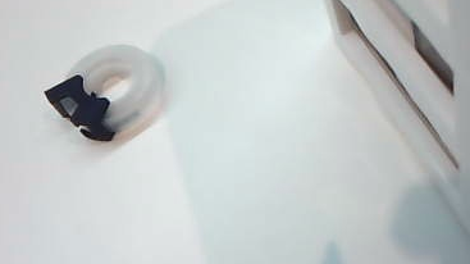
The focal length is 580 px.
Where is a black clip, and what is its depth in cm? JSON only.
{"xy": [83, 108], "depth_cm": 29.3}
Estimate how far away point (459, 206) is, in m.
0.232
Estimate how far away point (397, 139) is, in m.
0.267
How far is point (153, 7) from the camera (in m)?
0.348
